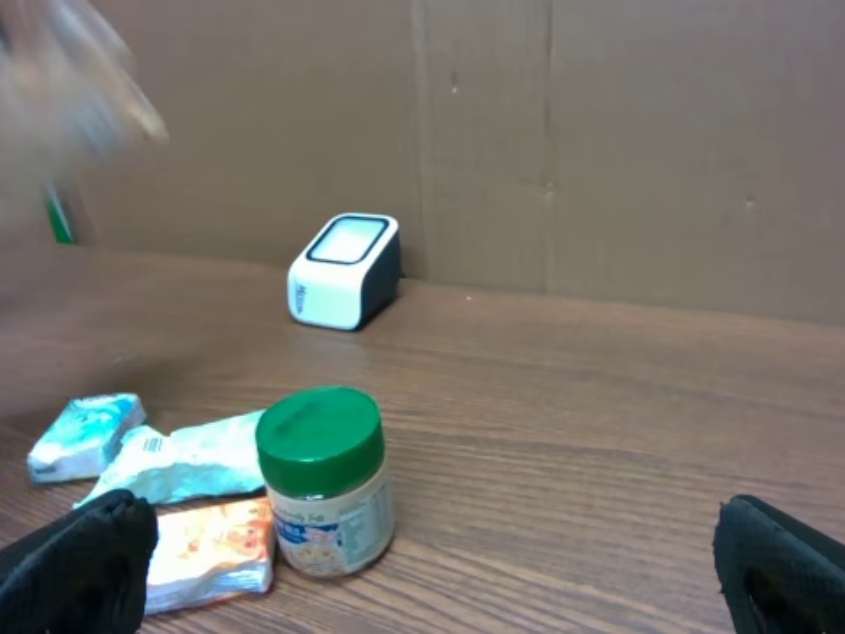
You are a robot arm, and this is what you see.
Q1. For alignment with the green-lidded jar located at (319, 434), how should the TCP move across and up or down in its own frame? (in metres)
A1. 0.066 left; 0.105 down

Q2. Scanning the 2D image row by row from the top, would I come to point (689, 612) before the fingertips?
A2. no

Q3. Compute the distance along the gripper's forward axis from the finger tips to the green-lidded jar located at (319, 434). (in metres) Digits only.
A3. 0.168

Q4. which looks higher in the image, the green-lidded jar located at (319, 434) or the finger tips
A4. the green-lidded jar located at (319, 434)

